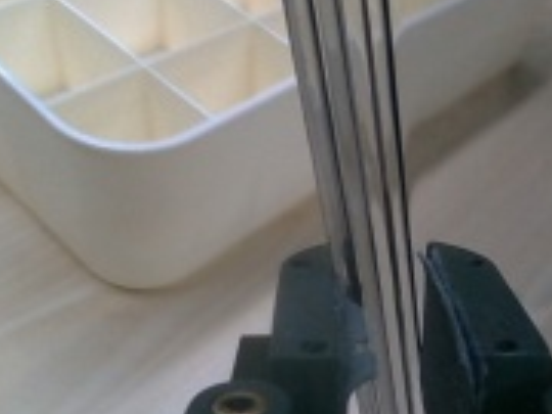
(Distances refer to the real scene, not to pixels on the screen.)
how far apart the spot at pixel (246, 323) and the spot at pixel (200, 108) -> 7.9cm
Would you say the spot at pixel (369, 96) sits under 10cm away from the camera? -> Yes
How far apart are the spot at pixel (369, 96) and the spot at pixel (78, 341) in real space, point to point? -> 17.9cm
Has the spot at pixel (219, 274) got more than 12cm of space between it and the camera? -> Yes
